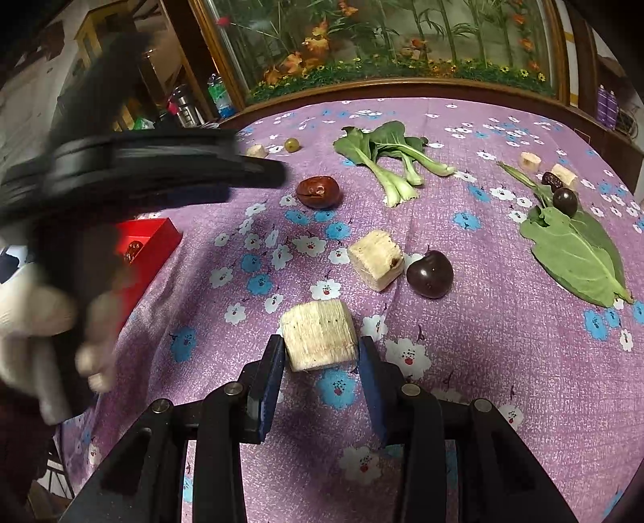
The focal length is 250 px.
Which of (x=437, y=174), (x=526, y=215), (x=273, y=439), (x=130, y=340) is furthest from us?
(x=437, y=174)

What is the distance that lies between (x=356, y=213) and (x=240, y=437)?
0.18m

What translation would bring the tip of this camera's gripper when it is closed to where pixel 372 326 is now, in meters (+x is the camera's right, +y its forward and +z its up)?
(0.030, 0.008, 0.009)

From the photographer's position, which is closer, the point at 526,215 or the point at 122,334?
the point at 526,215

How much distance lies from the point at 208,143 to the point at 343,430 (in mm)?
142

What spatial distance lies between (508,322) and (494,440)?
0.299 feet

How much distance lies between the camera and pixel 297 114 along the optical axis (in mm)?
516

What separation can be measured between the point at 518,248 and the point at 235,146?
19.2 cm

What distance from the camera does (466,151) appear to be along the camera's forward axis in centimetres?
24.0

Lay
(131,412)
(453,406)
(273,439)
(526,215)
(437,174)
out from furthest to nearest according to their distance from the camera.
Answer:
(437,174)
(526,215)
(131,412)
(273,439)
(453,406)

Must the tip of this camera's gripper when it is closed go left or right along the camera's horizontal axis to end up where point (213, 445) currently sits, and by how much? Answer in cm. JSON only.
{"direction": "left", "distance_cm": 2.8}

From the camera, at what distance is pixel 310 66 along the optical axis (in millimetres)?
927

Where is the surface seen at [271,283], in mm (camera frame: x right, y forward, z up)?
(-34, 179, -4)

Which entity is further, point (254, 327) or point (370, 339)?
point (254, 327)

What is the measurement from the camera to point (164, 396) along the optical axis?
0.447 ft

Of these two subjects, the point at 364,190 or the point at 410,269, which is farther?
the point at 364,190

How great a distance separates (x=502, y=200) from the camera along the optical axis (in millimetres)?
172

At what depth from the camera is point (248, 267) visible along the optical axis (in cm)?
19.7

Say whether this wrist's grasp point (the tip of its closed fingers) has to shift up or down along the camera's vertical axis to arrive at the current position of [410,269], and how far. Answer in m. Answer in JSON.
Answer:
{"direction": "up", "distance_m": 0.041}

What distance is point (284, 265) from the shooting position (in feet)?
0.61

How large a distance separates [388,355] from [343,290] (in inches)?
2.07

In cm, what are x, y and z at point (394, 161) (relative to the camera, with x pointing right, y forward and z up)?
(8.7, 25.0, 13.2)

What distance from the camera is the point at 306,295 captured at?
16.4 cm

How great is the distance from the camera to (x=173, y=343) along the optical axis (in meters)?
0.17

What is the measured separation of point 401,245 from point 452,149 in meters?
0.20

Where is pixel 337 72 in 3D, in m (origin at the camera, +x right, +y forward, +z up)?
(0.098, 0.925, 1.032)

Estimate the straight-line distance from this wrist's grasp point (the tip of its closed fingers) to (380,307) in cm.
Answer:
4.3
